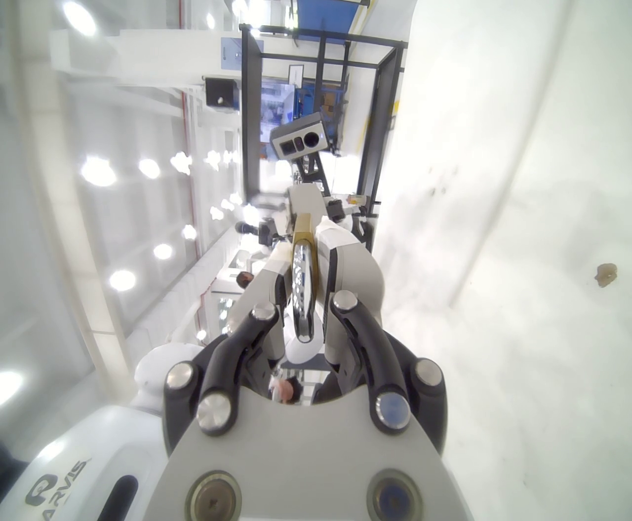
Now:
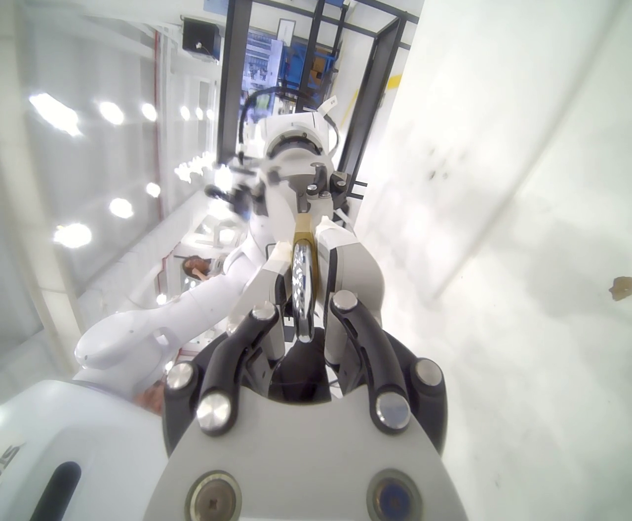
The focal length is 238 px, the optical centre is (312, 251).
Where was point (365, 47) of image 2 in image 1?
[370, 77]
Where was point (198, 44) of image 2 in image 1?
[220, 99]
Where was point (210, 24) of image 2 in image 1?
[228, 80]
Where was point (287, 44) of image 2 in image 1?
[299, 86]
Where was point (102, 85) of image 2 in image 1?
[139, 144]
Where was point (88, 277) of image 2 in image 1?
[135, 317]
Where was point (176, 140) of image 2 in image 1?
[207, 185]
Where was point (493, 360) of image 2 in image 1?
[506, 360]
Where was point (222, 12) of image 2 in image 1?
[237, 68]
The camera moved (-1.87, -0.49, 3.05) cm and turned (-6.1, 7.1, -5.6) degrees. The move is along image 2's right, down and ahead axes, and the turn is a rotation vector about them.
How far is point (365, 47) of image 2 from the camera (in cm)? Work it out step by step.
Match in image 1: (370, 77)
Lens distortion: too large to triangulate
Depth: about 298.7 cm
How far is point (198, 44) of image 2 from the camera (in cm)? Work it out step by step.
Match in image 1: (220, 99)
Lens distortion: too large to triangulate
Depth: about 318.2 cm
